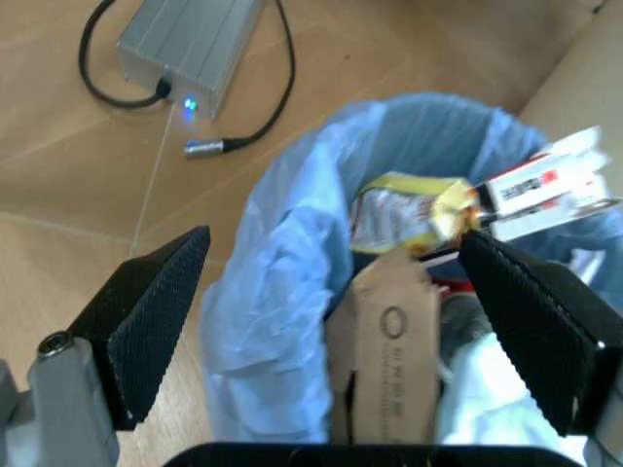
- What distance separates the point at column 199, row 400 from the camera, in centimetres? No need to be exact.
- 34 cm.
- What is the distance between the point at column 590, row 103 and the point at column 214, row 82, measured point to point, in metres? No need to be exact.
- 0.51 m.
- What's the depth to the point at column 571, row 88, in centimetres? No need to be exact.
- 44 cm.
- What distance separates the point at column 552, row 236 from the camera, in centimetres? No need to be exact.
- 22 cm.
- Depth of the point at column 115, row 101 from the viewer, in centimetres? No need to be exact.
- 42 cm.
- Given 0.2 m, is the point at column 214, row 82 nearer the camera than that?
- No.
